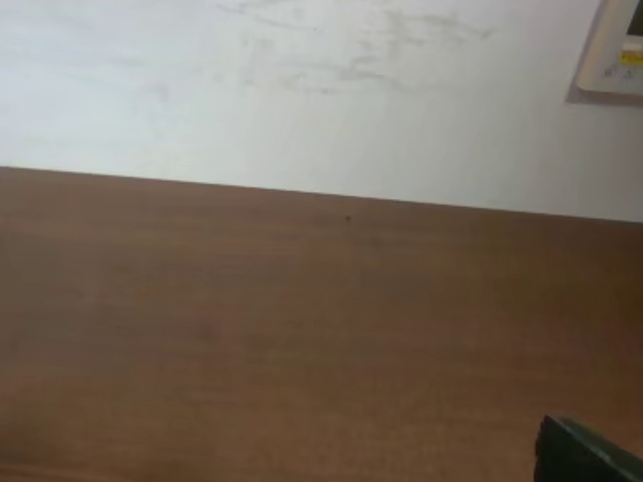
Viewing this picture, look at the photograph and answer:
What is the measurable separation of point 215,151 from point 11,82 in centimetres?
22.3

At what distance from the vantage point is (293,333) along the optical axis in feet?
1.342

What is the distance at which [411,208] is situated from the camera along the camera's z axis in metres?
0.641

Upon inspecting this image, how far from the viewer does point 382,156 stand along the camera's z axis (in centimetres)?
62.7

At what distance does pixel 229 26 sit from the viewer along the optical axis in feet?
1.788

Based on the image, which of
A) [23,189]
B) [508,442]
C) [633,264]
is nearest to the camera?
[508,442]

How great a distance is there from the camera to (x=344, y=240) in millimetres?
552

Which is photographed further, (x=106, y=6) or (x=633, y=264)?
(x=633, y=264)

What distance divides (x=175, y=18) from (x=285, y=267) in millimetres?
268

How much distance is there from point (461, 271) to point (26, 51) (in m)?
0.473

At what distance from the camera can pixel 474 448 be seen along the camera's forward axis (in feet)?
1.127

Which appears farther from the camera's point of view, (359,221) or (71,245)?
(359,221)

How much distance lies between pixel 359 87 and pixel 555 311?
281 mm

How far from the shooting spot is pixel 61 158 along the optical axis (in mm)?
584

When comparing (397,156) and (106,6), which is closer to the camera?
(106,6)

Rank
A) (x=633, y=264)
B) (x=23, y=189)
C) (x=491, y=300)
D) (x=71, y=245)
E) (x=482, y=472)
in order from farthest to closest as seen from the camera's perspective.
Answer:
(x=633, y=264), (x=23, y=189), (x=491, y=300), (x=71, y=245), (x=482, y=472)

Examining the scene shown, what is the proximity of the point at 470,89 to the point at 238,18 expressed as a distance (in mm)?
247

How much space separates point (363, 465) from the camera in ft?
1.035

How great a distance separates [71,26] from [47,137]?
0.397ft

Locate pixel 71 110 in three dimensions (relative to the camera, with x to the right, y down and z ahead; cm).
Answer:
(-26.2, -13.8, 56.2)

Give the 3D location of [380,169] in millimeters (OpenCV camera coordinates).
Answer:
(62, -79, 634)

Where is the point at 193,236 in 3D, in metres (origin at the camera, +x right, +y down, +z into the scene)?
(-0.119, -0.004, 0.510)

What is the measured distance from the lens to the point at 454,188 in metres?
0.656
